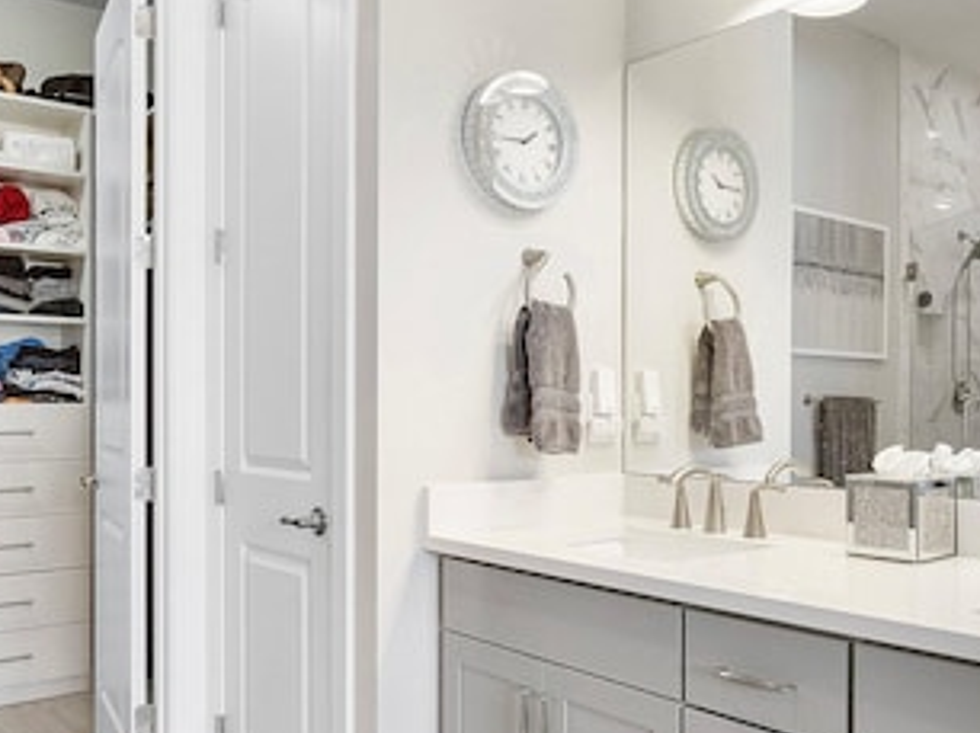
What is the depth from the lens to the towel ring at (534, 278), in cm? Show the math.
Edges: (535, 246), (535, 304)
True span parallel to the image plane: about 12.6 cm
Span in pixels = 304 - 246 = 58 px
Focal length: about 1020 px
Distance = focal length * true span / span in pixels = 1020 * 12.6 / 58 = 221.6 cm
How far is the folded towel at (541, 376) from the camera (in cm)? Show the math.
Edges: (542, 299), (541, 453)
True span parallel to the image plane: about 32.4 cm
Span in pixels = sqrt((542 - 541)^2 + (453 - 299)^2) = 154 px
Distance = focal length * true span / span in pixels = 1020 * 32.4 / 154 = 214.6 cm
